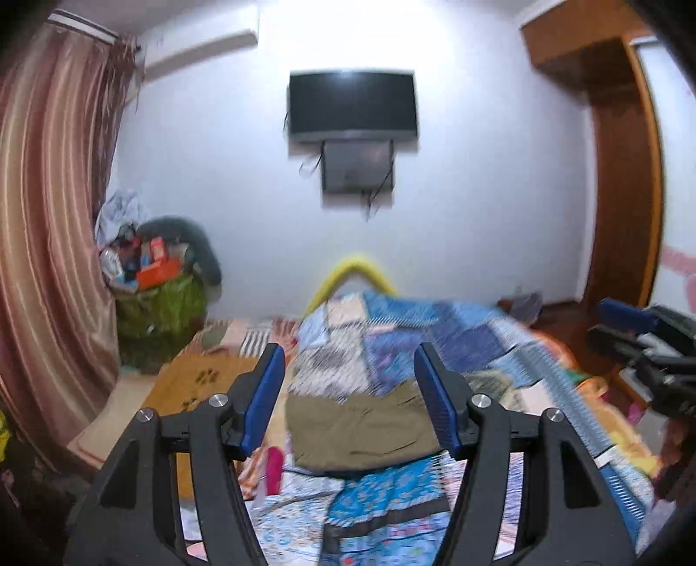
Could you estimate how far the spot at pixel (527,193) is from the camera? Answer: Approximately 1.58 meters.
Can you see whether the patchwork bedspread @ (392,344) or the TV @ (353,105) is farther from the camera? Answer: The TV.
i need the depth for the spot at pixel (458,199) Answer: Approximately 1.58 meters.
